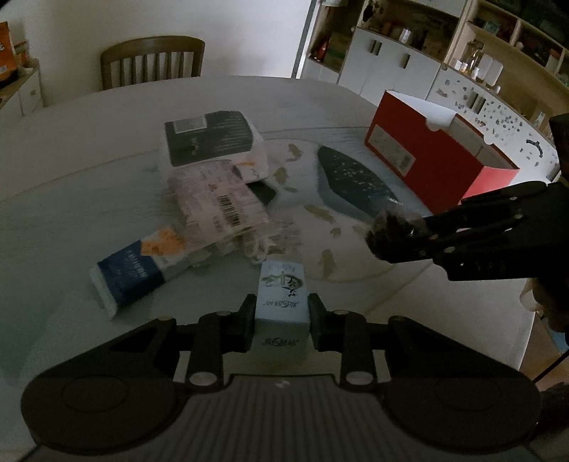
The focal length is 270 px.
Question: Find a chair. Give the pixel, then the depth in cm. If it isn't there, say "can't see it".
Answer: x=153, y=60, 86.8 centimetres

